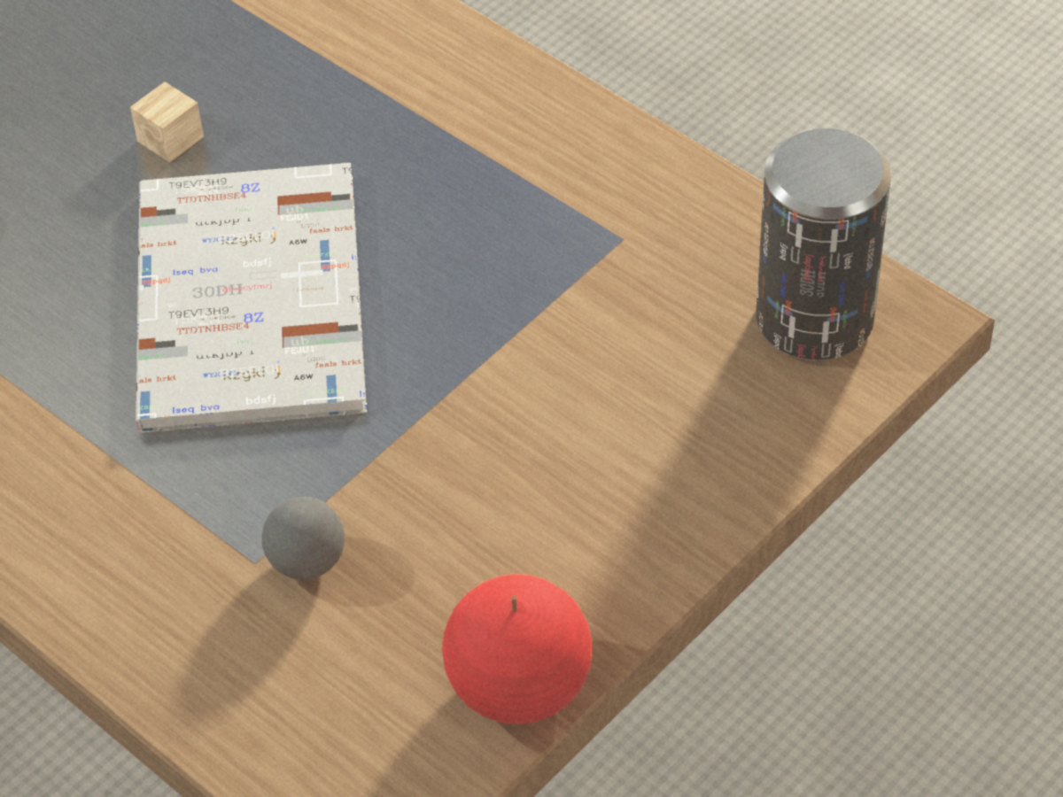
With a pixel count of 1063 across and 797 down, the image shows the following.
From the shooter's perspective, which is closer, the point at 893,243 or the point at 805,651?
the point at 805,651

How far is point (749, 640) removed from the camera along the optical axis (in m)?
2.168

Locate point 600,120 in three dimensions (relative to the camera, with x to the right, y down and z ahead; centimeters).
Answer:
(4.1, -16.8, 150.3)

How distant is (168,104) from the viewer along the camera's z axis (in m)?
1.482

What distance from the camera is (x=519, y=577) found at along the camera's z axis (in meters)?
1.215

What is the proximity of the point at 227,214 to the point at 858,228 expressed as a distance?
0.379 m

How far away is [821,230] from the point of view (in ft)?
4.239

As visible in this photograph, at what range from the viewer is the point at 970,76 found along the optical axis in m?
2.609

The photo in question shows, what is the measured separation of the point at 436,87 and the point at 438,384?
0.238 meters

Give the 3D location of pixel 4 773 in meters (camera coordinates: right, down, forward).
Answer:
(-0.446, 0.318, 2.106)

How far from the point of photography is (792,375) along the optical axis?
137.2 cm

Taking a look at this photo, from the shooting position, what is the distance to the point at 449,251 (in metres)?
1.438

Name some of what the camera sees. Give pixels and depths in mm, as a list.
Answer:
- can (821,243): 1299 mm
- cube (166,121): 1473 mm

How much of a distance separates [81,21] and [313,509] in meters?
0.457

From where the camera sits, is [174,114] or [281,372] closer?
[281,372]

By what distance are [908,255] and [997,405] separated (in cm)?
20.3

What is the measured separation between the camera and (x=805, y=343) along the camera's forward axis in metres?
1.362

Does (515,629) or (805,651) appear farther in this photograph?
(805,651)
